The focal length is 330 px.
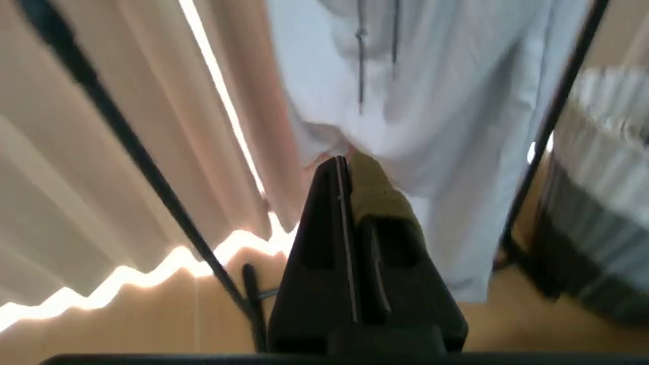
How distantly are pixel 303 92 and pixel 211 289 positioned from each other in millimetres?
715

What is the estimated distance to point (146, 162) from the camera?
1.244 feet

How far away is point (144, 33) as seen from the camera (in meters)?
0.573

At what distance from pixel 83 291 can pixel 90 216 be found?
33.3 centimetres

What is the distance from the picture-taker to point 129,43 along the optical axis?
22.67 inches

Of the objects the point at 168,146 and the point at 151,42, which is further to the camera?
the point at 168,146

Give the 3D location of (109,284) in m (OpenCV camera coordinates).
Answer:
(-0.665, 0.315, 1.019)

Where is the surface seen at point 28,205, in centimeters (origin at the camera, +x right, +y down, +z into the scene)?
(-68.1, 5.1, 75.8)

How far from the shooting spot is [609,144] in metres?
0.583

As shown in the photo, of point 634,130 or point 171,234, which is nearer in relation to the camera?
point 634,130

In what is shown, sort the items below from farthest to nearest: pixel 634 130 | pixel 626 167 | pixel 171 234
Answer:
pixel 171 234
pixel 634 130
pixel 626 167

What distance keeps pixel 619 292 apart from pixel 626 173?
0.971 ft

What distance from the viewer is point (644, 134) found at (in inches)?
28.56

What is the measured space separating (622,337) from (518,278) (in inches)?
8.85

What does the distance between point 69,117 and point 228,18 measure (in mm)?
369

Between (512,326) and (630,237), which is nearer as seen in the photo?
(630,237)

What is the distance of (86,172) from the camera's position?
0.731 metres

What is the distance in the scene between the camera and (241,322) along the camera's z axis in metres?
0.902

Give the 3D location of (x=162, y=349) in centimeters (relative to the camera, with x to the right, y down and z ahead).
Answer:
(-43.5, 45.4, 89.2)

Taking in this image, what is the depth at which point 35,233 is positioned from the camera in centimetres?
81.0

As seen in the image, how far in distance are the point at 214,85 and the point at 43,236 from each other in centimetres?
60.9

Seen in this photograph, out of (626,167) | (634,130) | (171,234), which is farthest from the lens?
(171,234)

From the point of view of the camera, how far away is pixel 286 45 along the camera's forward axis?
505mm
